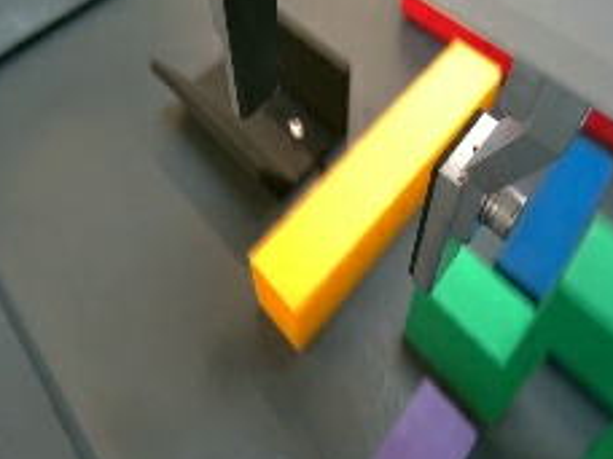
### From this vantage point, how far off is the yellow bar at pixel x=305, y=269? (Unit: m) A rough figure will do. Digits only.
0.22

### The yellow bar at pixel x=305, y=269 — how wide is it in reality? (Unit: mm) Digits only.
55

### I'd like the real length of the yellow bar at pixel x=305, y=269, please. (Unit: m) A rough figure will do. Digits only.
0.20

